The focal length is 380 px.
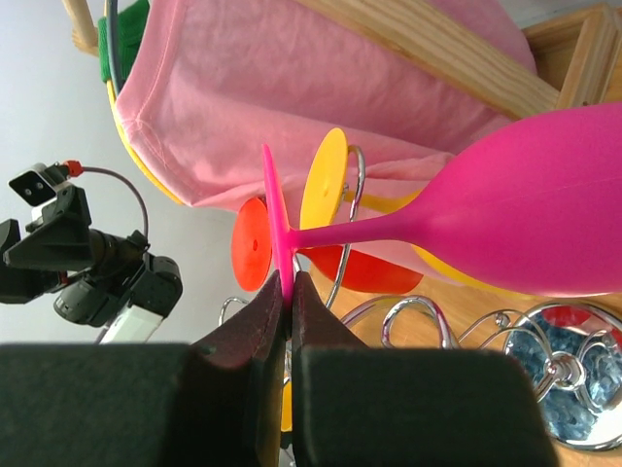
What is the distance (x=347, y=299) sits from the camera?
0.776 metres

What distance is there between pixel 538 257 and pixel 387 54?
281mm

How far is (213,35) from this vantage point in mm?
283

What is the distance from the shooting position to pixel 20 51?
686 mm

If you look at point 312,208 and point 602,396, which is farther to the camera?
point 602,396

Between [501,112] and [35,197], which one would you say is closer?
[501,112]

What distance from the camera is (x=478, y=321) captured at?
48.9 cm

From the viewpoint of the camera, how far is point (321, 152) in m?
0.251

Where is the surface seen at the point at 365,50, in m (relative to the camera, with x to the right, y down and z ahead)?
(0.052, -0.161, 0.336)

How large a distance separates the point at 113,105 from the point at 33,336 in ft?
2.467

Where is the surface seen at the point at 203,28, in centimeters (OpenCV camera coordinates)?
(-7.8, -15.0, 27.9)

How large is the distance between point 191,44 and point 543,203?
0.861 feet

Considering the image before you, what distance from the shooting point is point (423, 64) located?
343mm

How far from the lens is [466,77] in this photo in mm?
359

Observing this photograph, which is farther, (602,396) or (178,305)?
(178,305)

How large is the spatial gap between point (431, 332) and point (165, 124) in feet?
1.535

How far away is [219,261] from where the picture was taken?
931 millimetres
